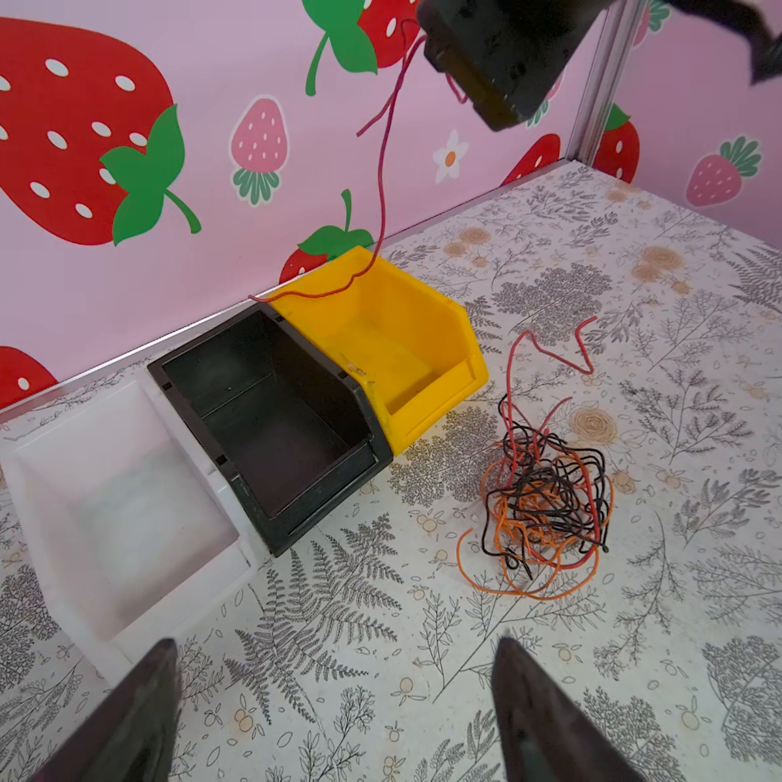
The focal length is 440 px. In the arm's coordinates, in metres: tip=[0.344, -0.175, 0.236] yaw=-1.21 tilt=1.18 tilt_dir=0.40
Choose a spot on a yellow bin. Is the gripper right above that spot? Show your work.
Yellow bin: at (442, 385)
Going straight down, the gripper lands at: (375, 758)
Error right in the picture ≈ 0.077 m
Error up in the picture ≈ 0.240 m
Picture right, in the arm's axes = (cos(yaw), sin(yaw)) = (cos(-1.21), sin(-1.21)) = (0.353, -0.936)
Picture up, in the arm's axes = (-sin(yaw), cos(yaw)) = (0.936, 0.353)
Move = error right × picture right + error up × picture up = 0.077 × (0.353, -0.936) + 0.240 × (0.936, 0.353) = (0.252, 0.013) m
New position = tip + move = (0.344, -0.175) + (0.252, 0.013) = (0.596, -0.162) m
Length of the move = √(0.252² + 0.013²) = 0.252 m
Lined up (within 0.02 m)? 0.252 ≥ 0.02, so no
